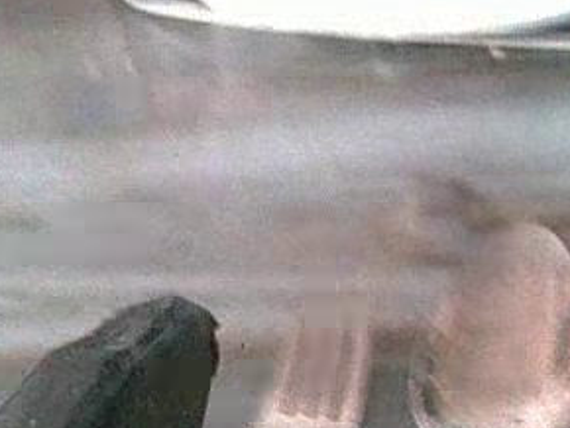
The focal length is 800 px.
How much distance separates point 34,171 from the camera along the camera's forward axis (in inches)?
11.06

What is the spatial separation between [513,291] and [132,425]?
131mm

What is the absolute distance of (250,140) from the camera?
27.5 cm

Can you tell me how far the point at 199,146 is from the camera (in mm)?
277

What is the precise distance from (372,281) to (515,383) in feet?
0.164

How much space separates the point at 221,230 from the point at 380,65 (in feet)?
0.363

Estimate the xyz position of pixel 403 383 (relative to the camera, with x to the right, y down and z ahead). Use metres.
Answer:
(0.026, 0.037, 0.170)

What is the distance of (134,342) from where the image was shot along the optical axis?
0.284 feet

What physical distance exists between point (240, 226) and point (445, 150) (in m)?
0.069

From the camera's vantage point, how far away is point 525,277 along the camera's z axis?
191mm

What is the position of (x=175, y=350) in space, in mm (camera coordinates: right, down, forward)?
(-12, 15, 91)

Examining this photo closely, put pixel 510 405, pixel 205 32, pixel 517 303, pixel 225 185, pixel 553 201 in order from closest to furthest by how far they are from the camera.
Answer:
1. pixel 510 405
2. pixel 517 303
3. pixel 553 201
4. pixel 225 185
5. pixel 205 32

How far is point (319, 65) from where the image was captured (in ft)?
1.033

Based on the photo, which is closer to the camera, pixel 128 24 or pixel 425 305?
pixel 425 305

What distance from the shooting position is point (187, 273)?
8.58 inches

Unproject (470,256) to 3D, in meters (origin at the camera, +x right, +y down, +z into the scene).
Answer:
(0.048, 0.011, 0.203)

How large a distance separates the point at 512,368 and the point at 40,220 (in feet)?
0.503

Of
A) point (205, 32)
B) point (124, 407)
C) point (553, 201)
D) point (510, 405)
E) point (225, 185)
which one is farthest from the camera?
point (205, 32)

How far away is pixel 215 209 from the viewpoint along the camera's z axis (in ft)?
0.795

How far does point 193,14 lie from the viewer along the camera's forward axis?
38.2 cm

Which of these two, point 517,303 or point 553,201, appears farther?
point 553,201

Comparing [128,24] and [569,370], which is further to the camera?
[128,24]

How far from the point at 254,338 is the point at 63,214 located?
3.58 inches
